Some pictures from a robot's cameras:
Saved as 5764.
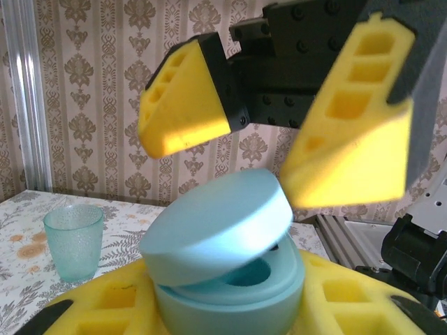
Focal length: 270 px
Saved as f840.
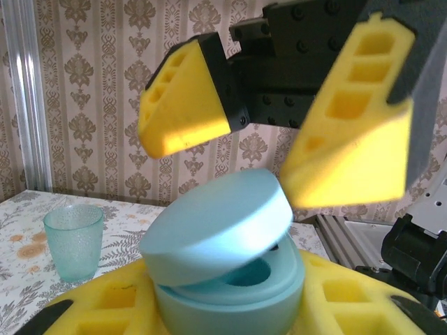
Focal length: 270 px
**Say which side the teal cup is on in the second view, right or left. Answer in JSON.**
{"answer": "left"}

